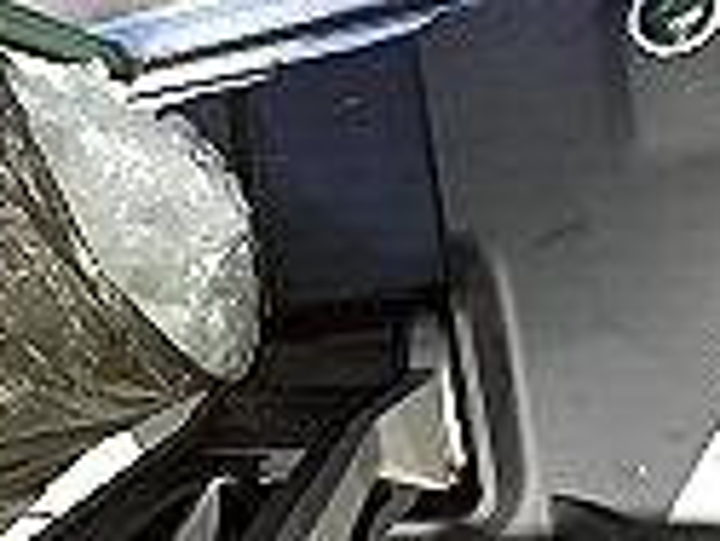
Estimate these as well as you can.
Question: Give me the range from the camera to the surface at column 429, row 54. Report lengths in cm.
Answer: About 41.7 centimetres from the camera.

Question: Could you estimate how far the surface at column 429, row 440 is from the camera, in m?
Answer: I'd say 0.328 metres.

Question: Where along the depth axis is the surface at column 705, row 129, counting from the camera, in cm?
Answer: Maybe 37.5 centimetres.

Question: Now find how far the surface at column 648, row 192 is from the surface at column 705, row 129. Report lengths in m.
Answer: 0.052 metres or so.

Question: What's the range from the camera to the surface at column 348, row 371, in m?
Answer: Around 0.356 metres.

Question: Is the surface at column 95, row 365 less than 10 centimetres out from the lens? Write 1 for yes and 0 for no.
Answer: 0

